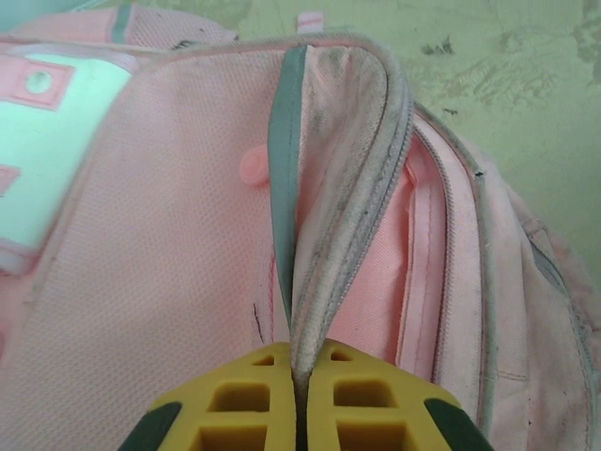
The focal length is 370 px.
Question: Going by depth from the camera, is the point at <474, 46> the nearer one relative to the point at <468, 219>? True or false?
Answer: false

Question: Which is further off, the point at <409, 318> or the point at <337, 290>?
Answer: the point at <409, 318>

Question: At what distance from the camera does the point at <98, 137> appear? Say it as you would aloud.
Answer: seven inches

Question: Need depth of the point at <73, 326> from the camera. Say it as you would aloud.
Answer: six inches

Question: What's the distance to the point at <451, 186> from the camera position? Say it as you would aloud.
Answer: six inches

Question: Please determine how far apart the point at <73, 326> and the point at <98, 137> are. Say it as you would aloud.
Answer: three inches

